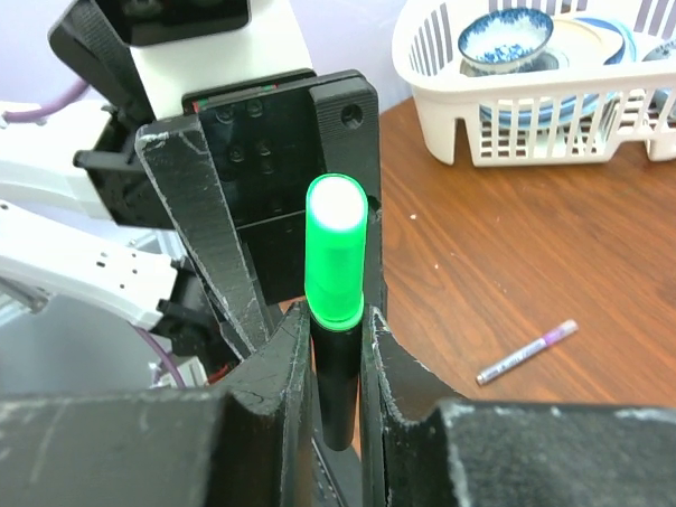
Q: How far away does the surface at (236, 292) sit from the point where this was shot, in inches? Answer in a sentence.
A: Measured from the camera, the surface at (236, 292) is 6.0in away.
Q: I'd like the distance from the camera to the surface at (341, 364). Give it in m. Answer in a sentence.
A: Relative to the camera, the surface at (341, 364) sits at a depth of 0.131m.
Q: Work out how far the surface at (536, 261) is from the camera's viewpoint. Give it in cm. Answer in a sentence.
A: Looking through the camera, the surface at (536, 261) is about 51.7cm away.
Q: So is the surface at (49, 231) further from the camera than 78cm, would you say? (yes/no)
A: no
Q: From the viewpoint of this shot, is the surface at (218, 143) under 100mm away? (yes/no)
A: no
